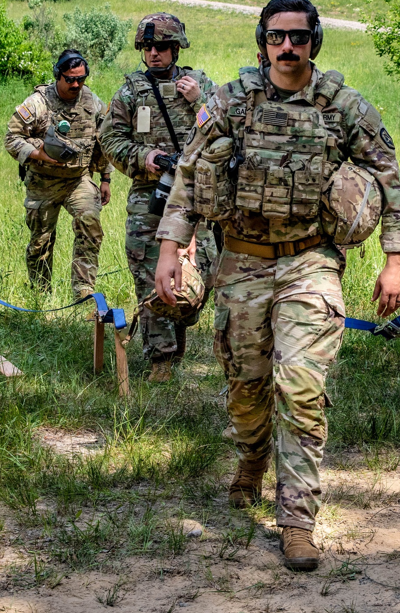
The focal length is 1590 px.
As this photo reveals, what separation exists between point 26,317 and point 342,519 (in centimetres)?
557

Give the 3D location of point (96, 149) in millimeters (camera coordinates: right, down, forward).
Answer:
(-938, -1420, 14306)

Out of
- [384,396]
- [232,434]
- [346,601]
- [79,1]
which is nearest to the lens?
[346,601]

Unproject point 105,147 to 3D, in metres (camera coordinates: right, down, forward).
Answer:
(-0.65, -1.09, 10.84)

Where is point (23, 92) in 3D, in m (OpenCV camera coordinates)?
(-3.26, -3.95, 29.25)

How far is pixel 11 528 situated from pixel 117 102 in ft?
15.4

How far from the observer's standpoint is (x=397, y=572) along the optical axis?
5.84m

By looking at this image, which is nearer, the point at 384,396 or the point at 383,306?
the point at 383,306

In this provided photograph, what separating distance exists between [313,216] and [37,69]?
982 inches

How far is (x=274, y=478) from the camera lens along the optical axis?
299 inches

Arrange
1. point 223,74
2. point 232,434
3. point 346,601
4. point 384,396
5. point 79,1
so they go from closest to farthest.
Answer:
point 346,601, point 232,434, point 384,396, point 223,74, point 79,1

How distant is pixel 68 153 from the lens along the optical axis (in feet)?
43.6

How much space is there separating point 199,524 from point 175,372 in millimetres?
3917

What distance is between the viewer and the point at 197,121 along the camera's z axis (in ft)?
21.5

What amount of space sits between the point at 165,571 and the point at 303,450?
684 mm

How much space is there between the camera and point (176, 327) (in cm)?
1107

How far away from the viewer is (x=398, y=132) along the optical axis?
28.7 m

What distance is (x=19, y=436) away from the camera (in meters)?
8.02

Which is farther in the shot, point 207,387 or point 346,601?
point 207,387

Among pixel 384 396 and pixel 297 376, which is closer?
pixel 297 376

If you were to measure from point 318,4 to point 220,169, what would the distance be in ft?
210

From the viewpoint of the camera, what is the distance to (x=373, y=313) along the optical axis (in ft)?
39.4

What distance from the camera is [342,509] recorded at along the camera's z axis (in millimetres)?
7020
